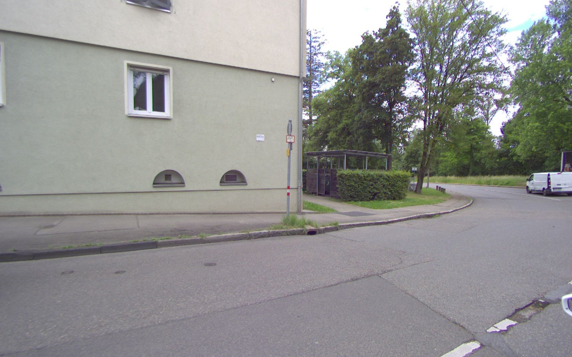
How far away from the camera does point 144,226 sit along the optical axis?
7100 mm

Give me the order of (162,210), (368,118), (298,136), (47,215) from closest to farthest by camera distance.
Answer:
1. (47,215)
2. (162,210)
3. (298,136)
4. (368,118)

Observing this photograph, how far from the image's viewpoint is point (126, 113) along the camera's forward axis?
335 inches

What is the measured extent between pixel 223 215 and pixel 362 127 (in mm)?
20177

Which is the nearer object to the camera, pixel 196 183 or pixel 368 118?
pixel 196 183

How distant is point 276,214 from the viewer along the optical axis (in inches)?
384

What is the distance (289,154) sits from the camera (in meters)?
10.8

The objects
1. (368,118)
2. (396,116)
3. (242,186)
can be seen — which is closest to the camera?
(242,186)

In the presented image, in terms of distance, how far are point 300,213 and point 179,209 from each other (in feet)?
12.3

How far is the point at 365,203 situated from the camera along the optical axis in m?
14.4

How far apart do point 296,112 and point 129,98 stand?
5331mm

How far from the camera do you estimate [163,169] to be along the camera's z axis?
30.6 feet

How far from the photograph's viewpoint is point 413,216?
11450 mm

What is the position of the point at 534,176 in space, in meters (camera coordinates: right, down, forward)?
(22.47, -0.21, 26.58)

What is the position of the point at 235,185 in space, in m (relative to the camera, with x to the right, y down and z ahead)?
(-1.71, 0.23, 9.99)

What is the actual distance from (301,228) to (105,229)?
4.83 metres

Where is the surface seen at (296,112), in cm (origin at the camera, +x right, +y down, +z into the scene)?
(39, -228, 1074)

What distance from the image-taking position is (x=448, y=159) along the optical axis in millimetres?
59187

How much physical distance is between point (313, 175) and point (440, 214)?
938 centimetres

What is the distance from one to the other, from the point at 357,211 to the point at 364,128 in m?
16.4

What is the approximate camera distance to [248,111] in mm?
10078

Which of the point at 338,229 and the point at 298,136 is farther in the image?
the point at 298,136

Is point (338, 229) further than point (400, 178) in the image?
No
